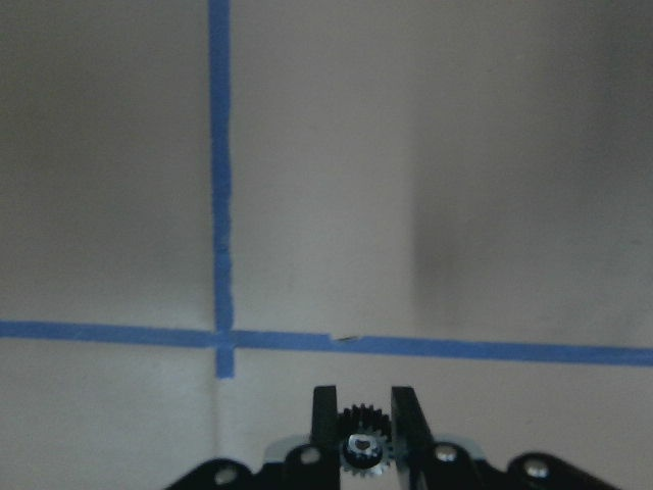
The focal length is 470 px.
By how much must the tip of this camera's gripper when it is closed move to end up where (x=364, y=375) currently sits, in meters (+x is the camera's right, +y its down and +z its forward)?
(0.006, 0.009, 0.085)

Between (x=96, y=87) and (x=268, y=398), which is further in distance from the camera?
(x=268, y=398)

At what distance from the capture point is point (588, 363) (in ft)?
0.780

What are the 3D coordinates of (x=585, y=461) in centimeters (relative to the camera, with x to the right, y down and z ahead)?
(13.3, 11.6, 24.7)

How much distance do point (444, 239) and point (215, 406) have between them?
148mm

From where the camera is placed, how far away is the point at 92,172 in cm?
23.2

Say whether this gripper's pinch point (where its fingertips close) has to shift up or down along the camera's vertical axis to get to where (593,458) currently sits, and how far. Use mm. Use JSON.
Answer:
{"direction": "down", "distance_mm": 54}

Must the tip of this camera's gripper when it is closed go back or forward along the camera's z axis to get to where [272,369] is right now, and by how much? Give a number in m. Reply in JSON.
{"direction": "forward", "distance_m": 0.086}

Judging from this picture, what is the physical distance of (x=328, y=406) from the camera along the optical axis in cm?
14.2

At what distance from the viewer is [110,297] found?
24.3 centimetres

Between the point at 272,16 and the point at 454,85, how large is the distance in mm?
89

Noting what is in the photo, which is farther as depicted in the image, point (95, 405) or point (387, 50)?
point (95, 405)

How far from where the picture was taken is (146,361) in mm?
248

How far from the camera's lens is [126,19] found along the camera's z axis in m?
0.219

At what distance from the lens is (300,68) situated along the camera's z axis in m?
0.219

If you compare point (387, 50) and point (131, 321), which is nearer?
point (387, 50)

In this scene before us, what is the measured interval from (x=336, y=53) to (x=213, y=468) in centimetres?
18.0

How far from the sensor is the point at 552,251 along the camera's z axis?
229 millimetres

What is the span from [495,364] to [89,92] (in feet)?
0.790

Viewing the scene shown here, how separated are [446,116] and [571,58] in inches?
2.41

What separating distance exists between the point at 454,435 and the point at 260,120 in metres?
0.185

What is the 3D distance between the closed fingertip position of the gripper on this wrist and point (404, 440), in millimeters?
33

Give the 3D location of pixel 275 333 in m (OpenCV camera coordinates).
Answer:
(-0.029, 0.047, 0.242)

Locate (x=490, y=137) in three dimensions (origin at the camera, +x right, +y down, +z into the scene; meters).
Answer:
(0.074, -0.049, 0.221)

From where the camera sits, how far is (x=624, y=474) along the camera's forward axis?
0.811 ft
